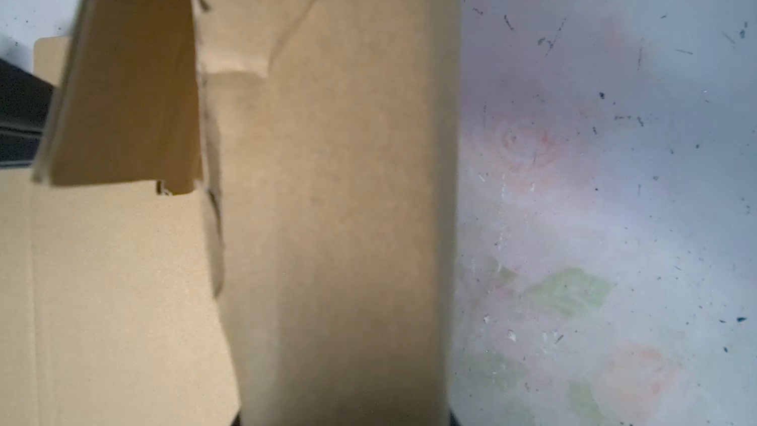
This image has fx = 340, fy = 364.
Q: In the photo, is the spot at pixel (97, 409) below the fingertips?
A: yes
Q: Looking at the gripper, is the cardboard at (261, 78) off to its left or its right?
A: left
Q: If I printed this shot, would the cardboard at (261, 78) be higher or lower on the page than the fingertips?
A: higher
